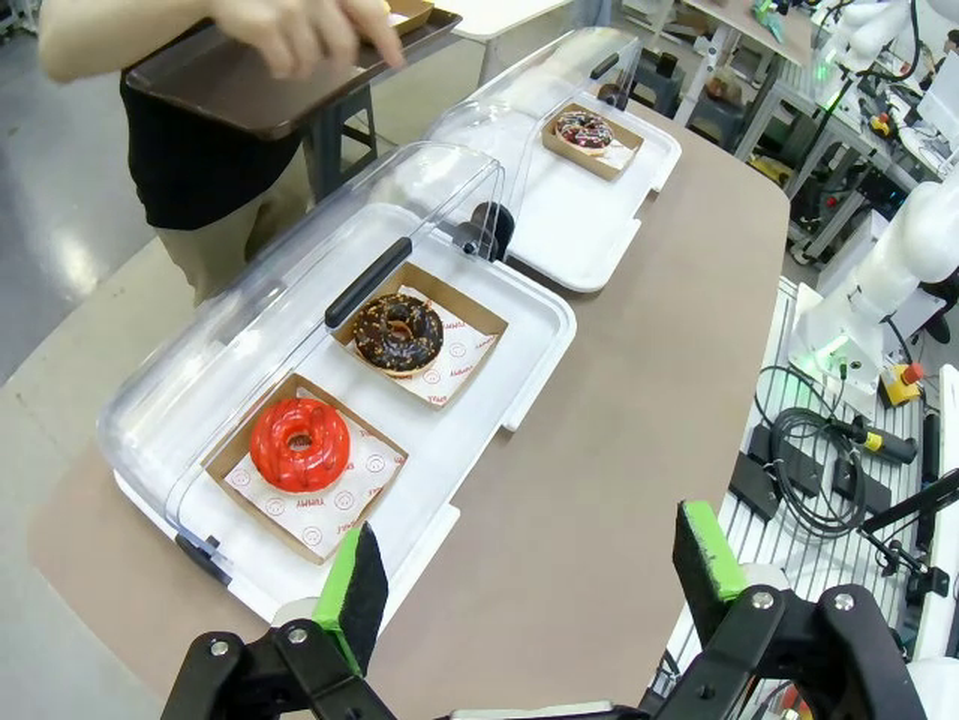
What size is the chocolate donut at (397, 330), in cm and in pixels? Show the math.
True size ≈ 9.1 cm
Edge pixels: (354, 334), (442, 334)
Size in pixels = 442 − 354 = 88 px
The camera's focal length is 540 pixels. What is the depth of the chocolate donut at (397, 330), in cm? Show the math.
Depth = focal length × true size / size in pixels = 540 × 9.1 / 88 = 55.8 cm
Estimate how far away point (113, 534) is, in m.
0.420
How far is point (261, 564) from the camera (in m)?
0.428
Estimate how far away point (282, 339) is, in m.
0.552
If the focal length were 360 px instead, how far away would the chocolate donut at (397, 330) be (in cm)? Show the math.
Depth = focal length × true size / size in pixels = 360 × 9.1 / 88 = 37.2 cm
